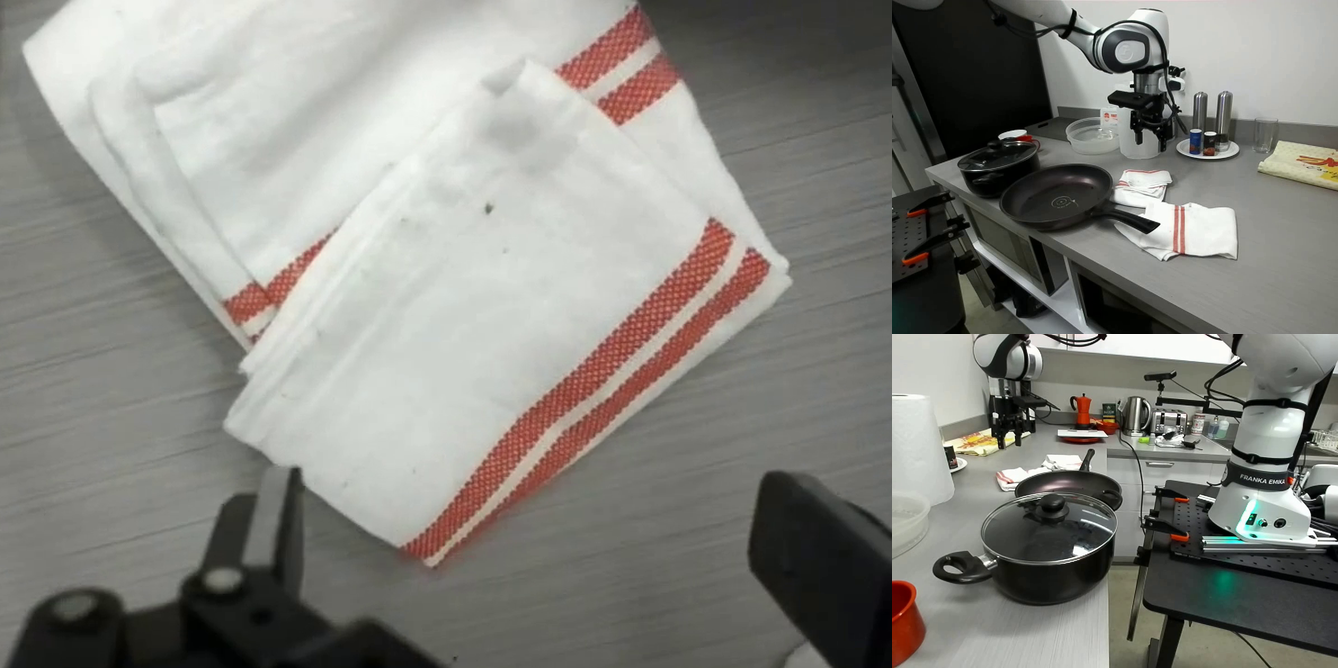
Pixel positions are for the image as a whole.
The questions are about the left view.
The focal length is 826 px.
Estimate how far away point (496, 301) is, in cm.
25.0
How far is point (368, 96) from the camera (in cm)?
24.1
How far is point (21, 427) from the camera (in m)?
0.273
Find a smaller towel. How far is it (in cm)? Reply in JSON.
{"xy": [436, 258], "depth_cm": 24.6}
